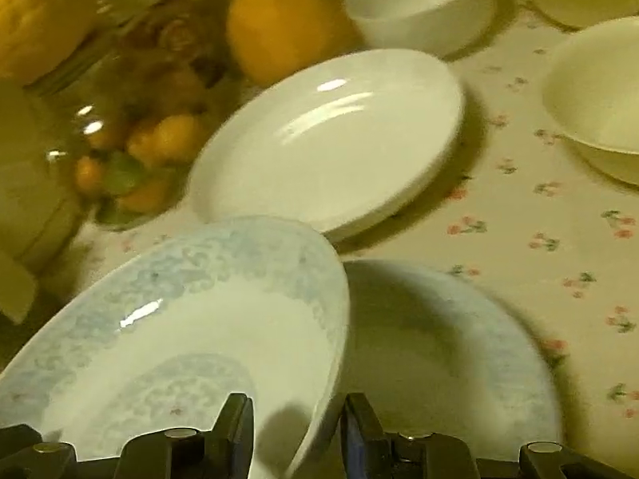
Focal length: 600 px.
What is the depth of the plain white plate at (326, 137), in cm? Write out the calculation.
Physical span: about 16.4 cm
Edge pixels: (203, 221), (461, 82)
Span in pixels = sqrt((461 - 203)^2 + (221 - 82)^2) = 293 px
Distance = focal length * physical span / span in pixels = 600 * 16.4 / 293 = 33.6 cm
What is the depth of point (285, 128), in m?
0.380
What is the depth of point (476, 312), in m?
0.211
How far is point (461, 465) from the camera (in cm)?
8.4
